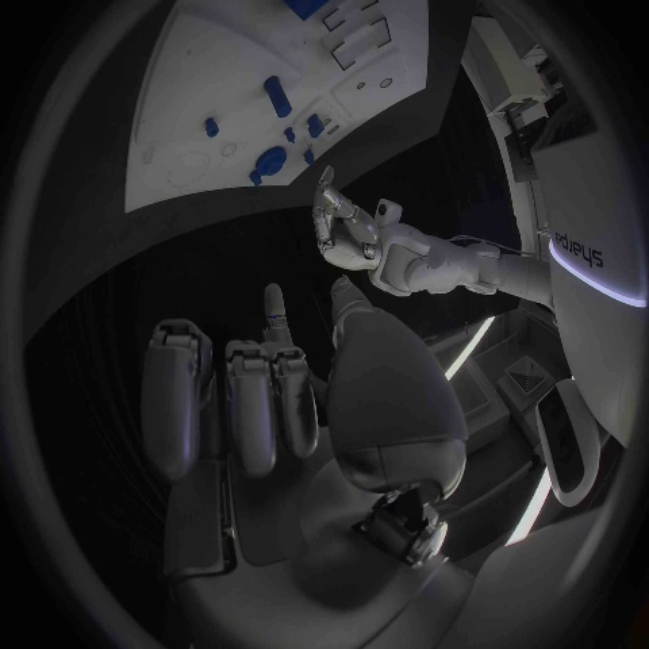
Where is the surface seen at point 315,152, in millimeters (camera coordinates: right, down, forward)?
(-6, -278, 312)

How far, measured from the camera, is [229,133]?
0.503ft

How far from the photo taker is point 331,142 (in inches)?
11.86

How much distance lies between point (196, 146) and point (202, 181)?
75 millimetres

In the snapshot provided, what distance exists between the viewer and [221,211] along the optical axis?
13.20 inches

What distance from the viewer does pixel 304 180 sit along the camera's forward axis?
441mm

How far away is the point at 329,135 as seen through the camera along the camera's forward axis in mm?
259

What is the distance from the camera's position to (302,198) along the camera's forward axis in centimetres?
56.7

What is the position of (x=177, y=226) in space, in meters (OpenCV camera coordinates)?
(-0.264, -0.144, 0.265)

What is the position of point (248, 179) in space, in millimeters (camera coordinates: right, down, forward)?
(-129, -211, 282)

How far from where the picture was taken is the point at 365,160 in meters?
0.483

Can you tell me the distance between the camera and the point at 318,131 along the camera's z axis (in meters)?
0.197

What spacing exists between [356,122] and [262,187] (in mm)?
222

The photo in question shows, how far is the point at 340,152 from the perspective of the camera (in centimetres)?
36.5

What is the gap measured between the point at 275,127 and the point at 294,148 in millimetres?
83
